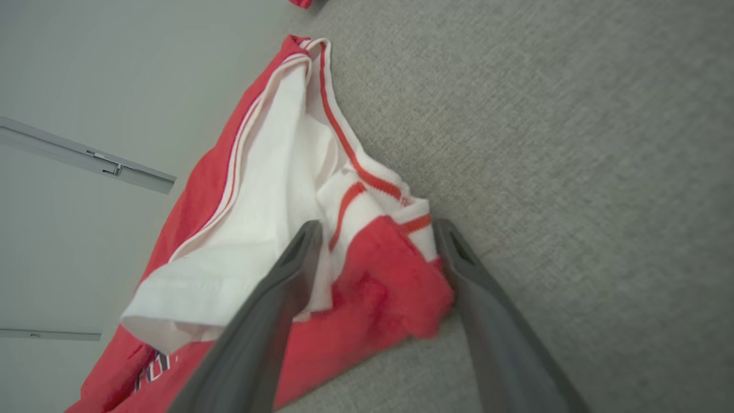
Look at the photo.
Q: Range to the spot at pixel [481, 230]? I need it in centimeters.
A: Roughly 8.4cm.
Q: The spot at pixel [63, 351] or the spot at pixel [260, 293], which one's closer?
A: The spot at pixel [260, 293] is nearer.
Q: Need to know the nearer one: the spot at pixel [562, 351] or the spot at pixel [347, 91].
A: The spot at pixel [562, 351], by the look of it.
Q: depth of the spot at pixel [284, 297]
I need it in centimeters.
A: Looks like 7.6cm.
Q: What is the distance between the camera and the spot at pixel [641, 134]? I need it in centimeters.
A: Close to 6.5cm.
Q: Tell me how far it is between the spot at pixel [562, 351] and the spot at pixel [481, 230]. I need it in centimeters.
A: Approximately 3.6cm.
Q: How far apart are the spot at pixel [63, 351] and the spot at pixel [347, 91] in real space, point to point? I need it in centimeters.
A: approx 152.8cm
